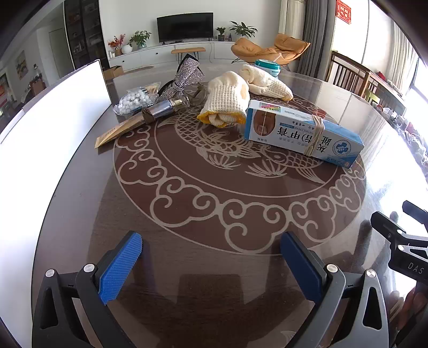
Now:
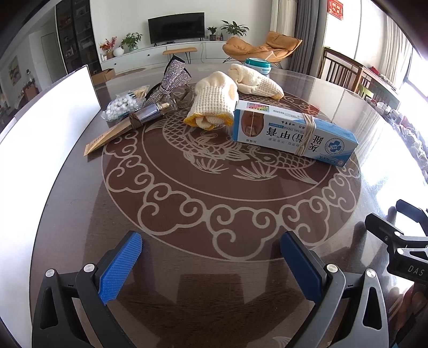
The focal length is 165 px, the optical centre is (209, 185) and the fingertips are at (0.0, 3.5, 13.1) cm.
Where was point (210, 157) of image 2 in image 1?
[222, 153]
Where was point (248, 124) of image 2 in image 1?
[260, 123]
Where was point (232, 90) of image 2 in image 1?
[243, 90]
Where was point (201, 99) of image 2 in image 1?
[215, 97]
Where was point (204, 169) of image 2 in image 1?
[217, 164]
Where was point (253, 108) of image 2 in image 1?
[265, 108]
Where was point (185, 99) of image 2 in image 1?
[197, 97]
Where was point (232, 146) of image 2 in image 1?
[244, 144]
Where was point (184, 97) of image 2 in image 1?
[196, 95]
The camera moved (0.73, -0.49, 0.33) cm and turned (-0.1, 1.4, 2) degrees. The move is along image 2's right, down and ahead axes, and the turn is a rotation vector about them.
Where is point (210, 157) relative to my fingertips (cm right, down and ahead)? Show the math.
Same point in image 1: (222, 153)
Lens distortion: small
With the camera's turn undone = (222, 153) rotated by (0.1, -1.4, -2) degrees = (217, 152)
Parallax in x = 217 - 210 = 7 px, too small to triangulate
Estimated depth ≈ 16.0 cm
Right of the camera = (x - centre x) * depth / focal length = (210 - 209) * 16.0 / 165 = 0.1 cm
Down from the camera = (y - centre y) * depth / focal length = (157 - 185) * 16.0 / 165 = -2.7 cm
Offset = (right, down, depth) - fingertips = (0.1, -2.7, 16.0) - (0.0, 3.5, 13.1) = (0.1, -6.2, 2.9) cm
Would the fingertips close on that exact spot? no
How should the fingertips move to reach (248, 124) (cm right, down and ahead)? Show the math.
Same point in image 1: (260, 123)
Lens distortion: small
With the camera's turn undone = (260, 123) rotated by (0.1, -1.4, -2) degrees = (253, 121)
Parallax in x = 253 - 248 = 5 px, too small to triangulate
Estimated depth ≈ 15.2 cm
Right of the camera ≈ 3.8 cm
Down from the camera ≈ -6.0 cm
Offset = (right, down, depth) - fingertips = (3.8, -6.0, 15.2) - (0.0, 3.5, 13.1) = (3.8, -9.5, 2.1) cm
Would the fingertips close on that exact spot? no
